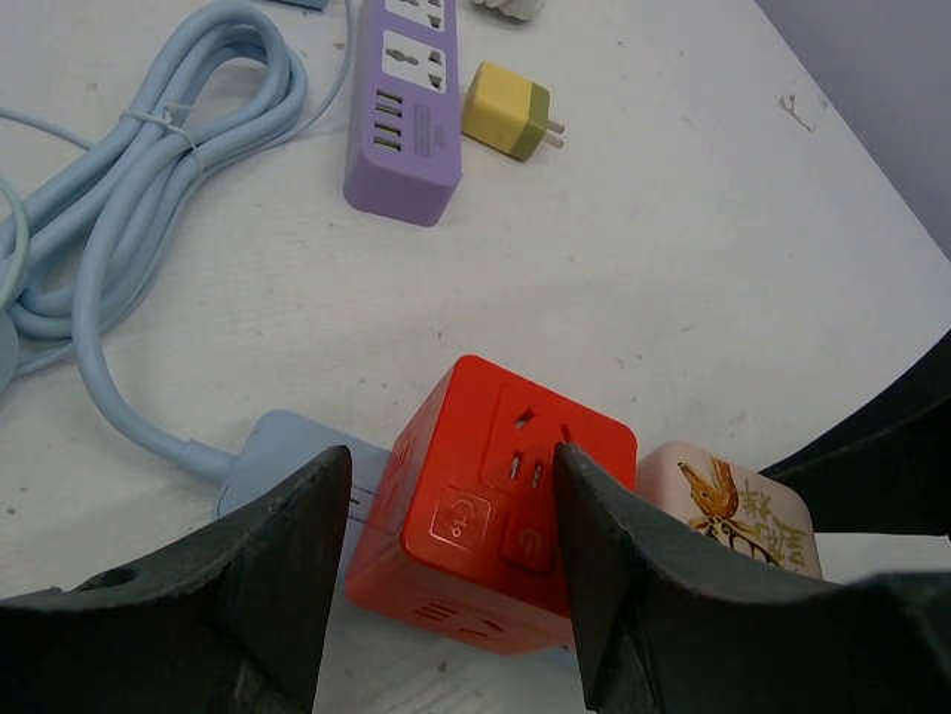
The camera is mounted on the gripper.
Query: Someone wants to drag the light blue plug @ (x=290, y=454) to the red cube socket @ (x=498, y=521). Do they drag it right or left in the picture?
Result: right
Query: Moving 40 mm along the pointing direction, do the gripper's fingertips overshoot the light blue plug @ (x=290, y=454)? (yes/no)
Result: yes
